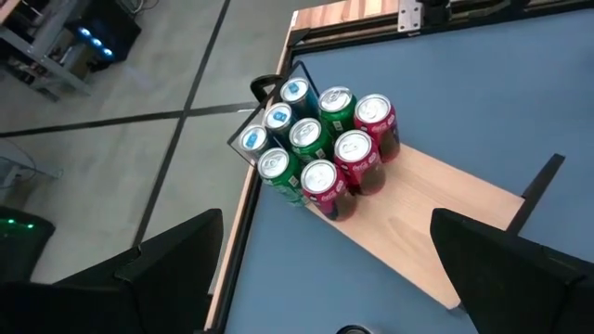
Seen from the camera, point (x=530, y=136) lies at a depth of 0.51 meters.
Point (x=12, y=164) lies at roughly 2.15 meters from the camera.
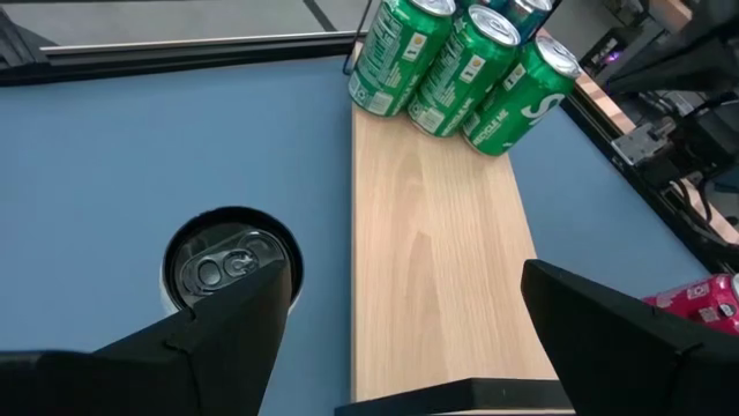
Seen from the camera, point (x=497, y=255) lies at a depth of 0.36 meters.
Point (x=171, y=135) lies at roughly 0.33 meters from the camera.
